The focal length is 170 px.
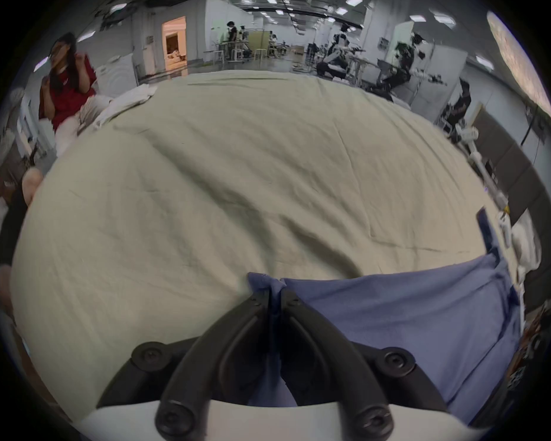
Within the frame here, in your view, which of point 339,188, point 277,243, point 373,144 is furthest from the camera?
point 373,144

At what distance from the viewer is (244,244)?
0.398 feet

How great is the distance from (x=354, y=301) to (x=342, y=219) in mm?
70

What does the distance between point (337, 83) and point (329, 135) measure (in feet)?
1.76

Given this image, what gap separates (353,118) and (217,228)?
1.104 feet

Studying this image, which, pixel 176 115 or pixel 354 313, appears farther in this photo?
pixel 176 115

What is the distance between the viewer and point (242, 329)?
0.07 m

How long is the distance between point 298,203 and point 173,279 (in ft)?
0.39

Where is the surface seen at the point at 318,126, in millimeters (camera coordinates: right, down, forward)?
(67, -147, 231)

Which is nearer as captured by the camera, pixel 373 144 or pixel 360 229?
pixel 360 229

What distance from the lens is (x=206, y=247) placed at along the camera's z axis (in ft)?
0.39

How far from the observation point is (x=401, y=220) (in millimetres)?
147

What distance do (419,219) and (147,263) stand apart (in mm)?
278

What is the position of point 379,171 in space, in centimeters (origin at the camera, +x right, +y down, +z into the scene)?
(13.6, -6.4, 18.7)

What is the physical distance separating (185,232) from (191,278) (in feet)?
0.13

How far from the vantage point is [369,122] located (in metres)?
0.28

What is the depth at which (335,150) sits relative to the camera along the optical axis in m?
0.20

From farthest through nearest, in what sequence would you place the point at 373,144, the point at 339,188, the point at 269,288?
the point at 373,144 > the point at 339,188 > the point at 269,288

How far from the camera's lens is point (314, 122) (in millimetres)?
239

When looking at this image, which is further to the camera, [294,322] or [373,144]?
[373,144]

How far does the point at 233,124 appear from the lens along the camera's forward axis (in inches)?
8.46

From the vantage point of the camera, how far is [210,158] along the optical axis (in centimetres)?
17.0

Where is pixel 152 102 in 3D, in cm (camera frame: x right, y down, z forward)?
(-34.0, -32.7, 30.2)
